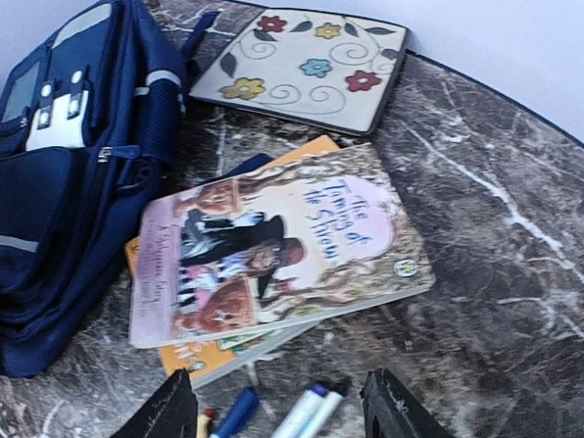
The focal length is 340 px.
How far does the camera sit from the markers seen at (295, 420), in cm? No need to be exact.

The depth is 19 cm.

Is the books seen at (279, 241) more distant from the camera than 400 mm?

Nope.

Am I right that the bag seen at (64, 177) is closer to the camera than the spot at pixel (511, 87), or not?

Yep.

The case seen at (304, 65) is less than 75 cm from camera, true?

Yep.

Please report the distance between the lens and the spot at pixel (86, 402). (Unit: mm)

Roughly 216 mm.

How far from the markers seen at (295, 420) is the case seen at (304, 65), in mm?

roughly 349 mm

